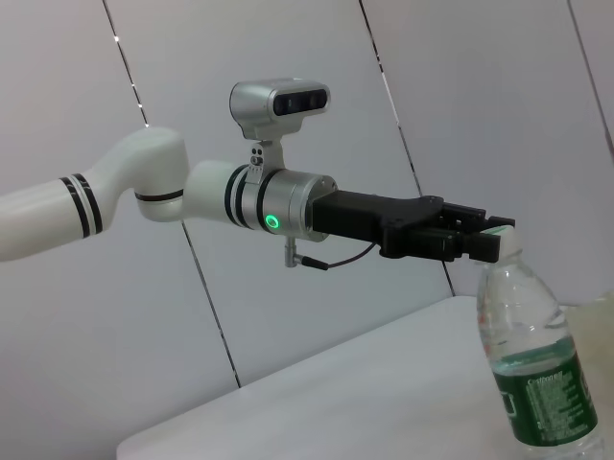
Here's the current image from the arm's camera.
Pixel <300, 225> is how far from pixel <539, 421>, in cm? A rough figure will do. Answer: 22 cm
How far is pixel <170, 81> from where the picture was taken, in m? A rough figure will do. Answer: 0.89 m
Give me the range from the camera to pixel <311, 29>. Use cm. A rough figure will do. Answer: 96 cm
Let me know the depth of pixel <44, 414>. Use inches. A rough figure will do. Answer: 32 in
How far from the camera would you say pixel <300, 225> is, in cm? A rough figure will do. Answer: 47 cm
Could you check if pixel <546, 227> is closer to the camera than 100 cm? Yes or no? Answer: yes
